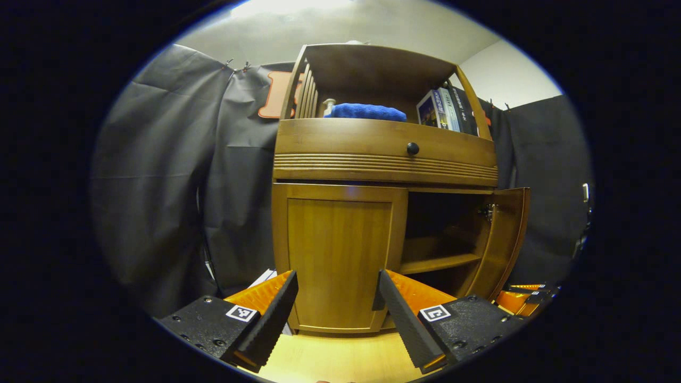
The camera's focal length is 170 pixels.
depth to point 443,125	42.7 centimeters
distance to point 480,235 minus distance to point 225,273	-18.8 centimeters
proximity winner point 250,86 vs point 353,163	point 353,163
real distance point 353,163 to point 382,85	59.7 centimeters
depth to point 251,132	63.5 centimeters
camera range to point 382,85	60.8 centimeters
